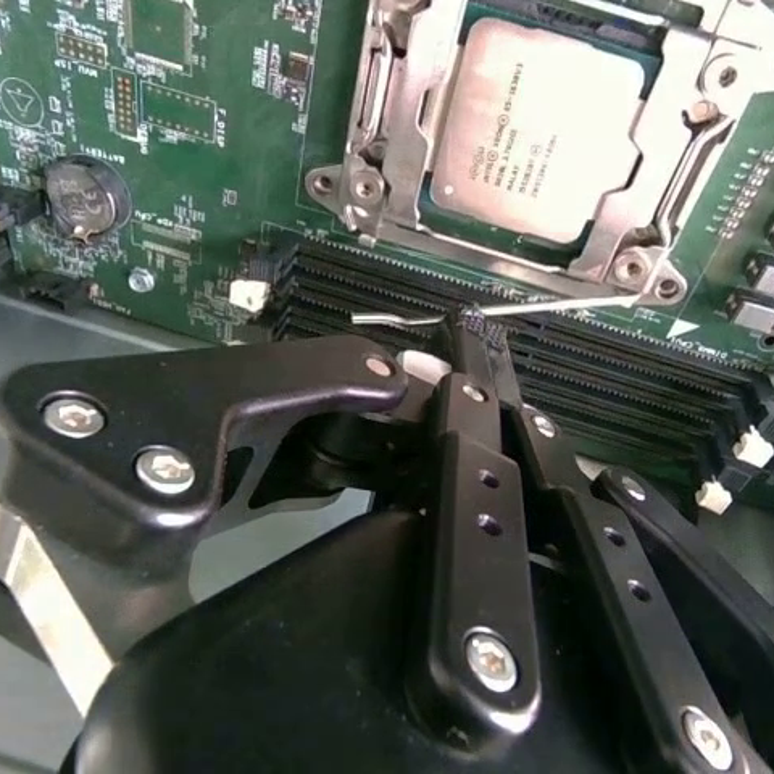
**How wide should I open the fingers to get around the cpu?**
About 44 millimeters

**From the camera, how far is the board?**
About 160 millimeters

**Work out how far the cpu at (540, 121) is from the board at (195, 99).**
About 87 millimeters

